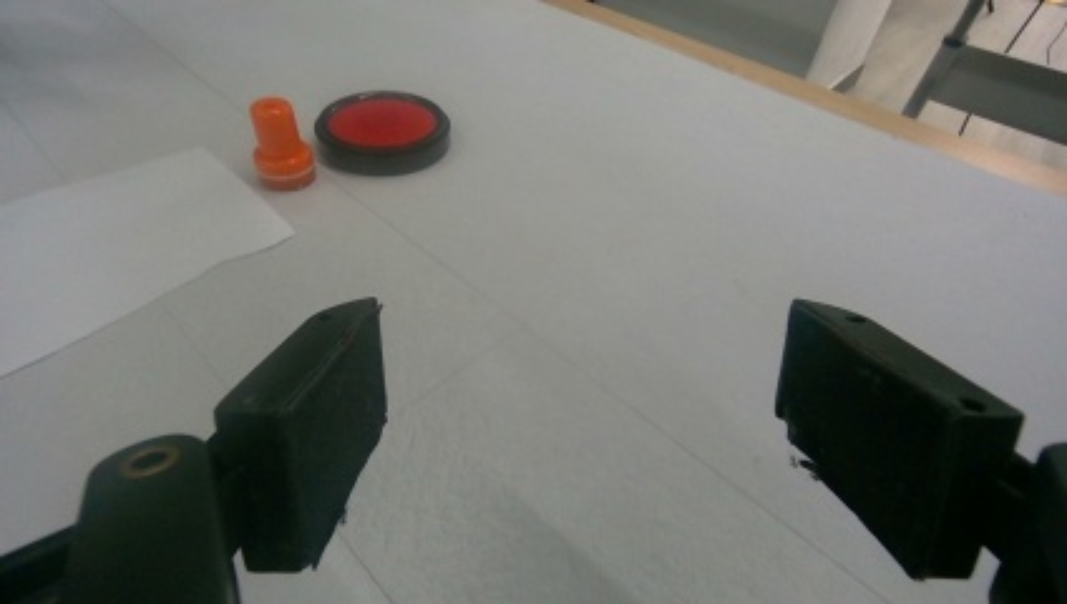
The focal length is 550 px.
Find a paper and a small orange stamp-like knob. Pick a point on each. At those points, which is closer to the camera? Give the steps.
Paper: pixel (109, 237), depth ~ 22.6 cm
Small orange stamp-like knob: pixel (283, 157), depth ~ 25.0 cm
Depths: 22.6 < 25.0
Answer: paper
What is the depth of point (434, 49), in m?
0.396
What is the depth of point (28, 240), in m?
0.221
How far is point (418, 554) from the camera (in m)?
0.146
